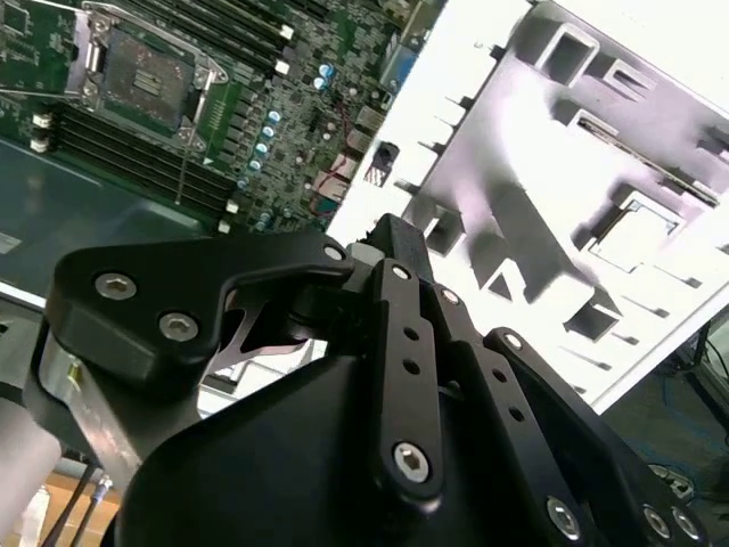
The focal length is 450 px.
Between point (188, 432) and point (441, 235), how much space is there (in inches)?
12.98

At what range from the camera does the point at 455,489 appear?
2.88 inches

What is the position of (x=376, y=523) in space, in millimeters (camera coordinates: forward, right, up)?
(61, 2, -35)

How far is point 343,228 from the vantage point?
0.694 ft

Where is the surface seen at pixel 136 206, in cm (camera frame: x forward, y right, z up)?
(36.1, -18.3, 5.1)

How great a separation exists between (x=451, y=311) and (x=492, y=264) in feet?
0.87

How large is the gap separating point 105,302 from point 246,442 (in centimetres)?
3.3

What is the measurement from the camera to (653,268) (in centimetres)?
40.9

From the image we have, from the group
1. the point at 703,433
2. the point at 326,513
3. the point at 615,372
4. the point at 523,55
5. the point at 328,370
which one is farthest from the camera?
the point at 703,433

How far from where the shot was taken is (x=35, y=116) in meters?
0.32

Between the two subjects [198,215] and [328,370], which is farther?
[198,215]

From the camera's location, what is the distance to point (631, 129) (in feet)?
1.12

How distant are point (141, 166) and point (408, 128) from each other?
0.850ft

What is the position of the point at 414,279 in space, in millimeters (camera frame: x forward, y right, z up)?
(123, 14, -3)

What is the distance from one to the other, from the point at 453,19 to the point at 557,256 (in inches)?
6.12

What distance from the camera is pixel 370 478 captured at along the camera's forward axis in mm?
62

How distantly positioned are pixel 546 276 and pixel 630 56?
18.3 cm

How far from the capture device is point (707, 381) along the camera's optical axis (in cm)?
109.8

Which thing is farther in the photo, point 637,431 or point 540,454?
point 637,431

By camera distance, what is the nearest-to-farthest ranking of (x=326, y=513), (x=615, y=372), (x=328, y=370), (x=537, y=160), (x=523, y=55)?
(x=326, y=513) → (x=328, y=370) → (x=523, y=55) → (x=537, y=160) → (x=615, y=372)

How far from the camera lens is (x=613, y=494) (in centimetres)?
8.5

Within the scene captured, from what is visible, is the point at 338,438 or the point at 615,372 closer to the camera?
the point at 338,438

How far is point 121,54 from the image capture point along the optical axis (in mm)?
312
